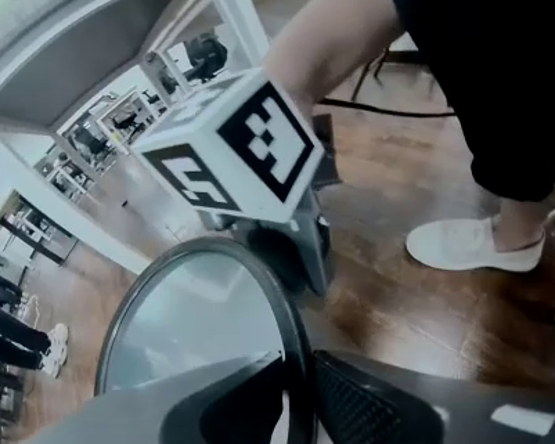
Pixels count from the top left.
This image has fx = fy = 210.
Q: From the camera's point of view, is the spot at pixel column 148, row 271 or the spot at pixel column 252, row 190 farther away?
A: the spot at pixel column 148, row 271
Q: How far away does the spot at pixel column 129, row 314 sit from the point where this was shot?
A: approx. 167 mm
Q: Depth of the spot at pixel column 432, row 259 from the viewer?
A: approx. 322 mm
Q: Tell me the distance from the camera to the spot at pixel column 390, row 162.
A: approx. 536 mm
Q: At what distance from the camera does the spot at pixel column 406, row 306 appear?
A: approx. 298 mm
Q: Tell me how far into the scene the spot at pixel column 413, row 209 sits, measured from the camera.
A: approx. 413 mm
